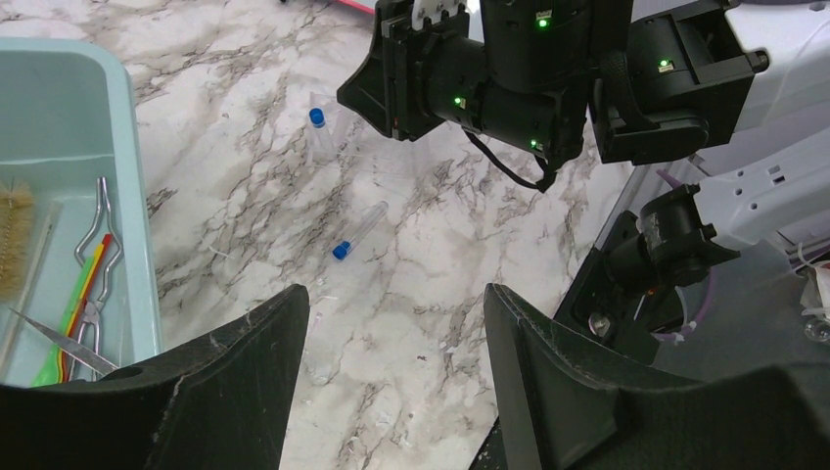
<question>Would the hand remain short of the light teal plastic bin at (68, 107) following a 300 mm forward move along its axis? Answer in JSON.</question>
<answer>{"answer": false}</answer>
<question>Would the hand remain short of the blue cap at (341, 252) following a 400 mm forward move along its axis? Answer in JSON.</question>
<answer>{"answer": false}</answer>
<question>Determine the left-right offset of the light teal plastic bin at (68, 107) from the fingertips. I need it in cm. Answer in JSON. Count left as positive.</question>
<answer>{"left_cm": 24.5}</answer>
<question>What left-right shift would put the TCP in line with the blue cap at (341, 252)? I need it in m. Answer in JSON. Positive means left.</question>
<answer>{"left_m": 0.068}</answer>
